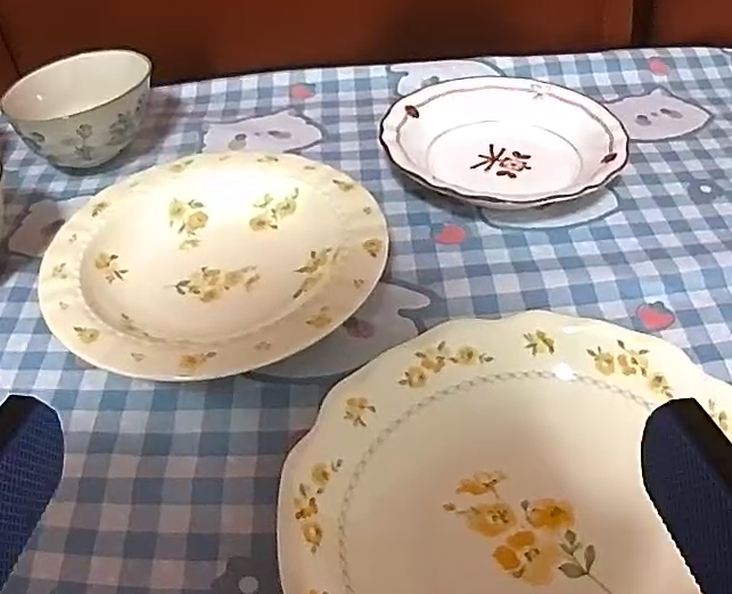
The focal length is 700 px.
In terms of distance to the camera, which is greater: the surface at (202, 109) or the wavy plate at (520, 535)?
surface at (202, 109)
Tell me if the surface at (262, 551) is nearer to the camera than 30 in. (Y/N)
Y
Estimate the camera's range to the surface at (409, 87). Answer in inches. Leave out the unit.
23.6
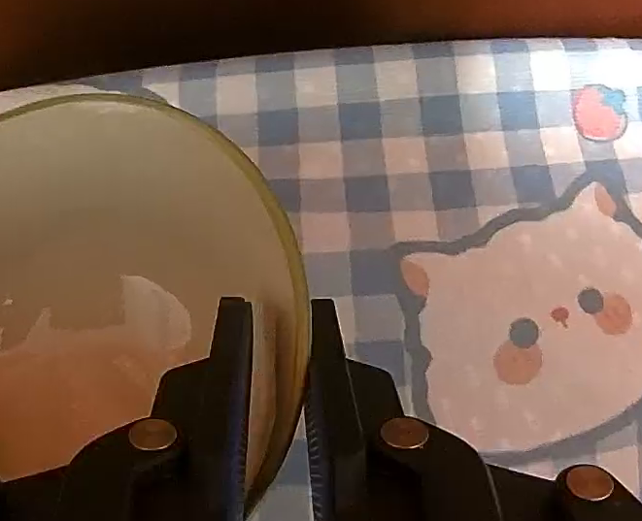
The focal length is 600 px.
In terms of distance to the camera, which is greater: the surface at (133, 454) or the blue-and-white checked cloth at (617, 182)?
blue-and-white checked cloth at (617, 182)
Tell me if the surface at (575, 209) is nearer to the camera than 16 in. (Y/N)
Y
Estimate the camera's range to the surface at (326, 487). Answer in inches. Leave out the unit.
2.9
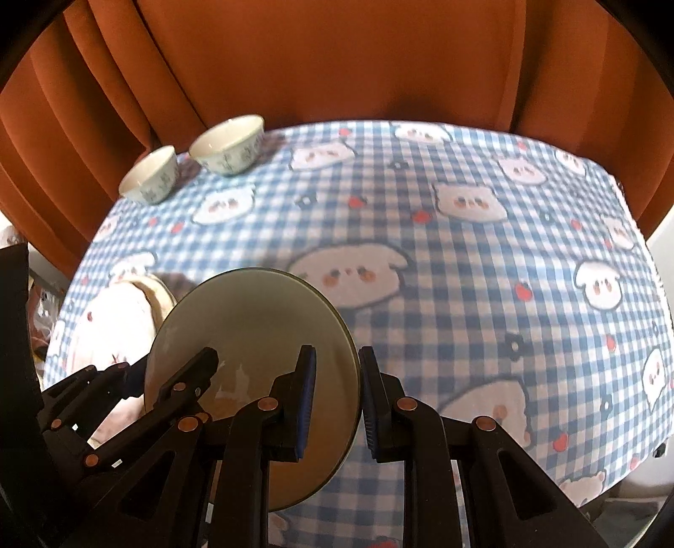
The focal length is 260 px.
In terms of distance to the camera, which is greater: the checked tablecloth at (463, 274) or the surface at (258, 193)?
surface at (258, 193)
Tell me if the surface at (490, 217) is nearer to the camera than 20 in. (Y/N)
Y
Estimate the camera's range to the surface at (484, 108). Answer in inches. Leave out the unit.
12.7
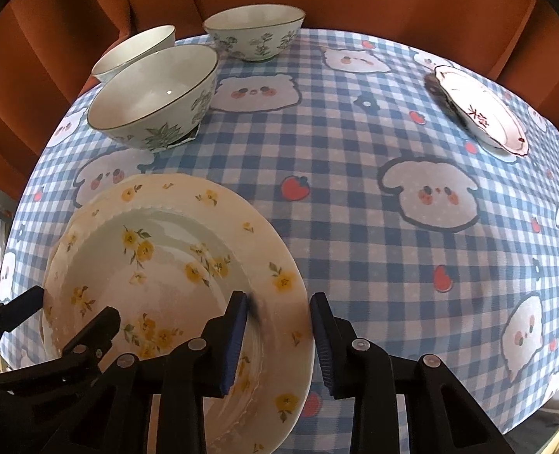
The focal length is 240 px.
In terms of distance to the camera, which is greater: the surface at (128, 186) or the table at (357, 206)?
table at (357, 206)
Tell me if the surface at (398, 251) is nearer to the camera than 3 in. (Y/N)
N
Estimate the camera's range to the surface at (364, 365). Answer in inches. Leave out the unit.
2.5
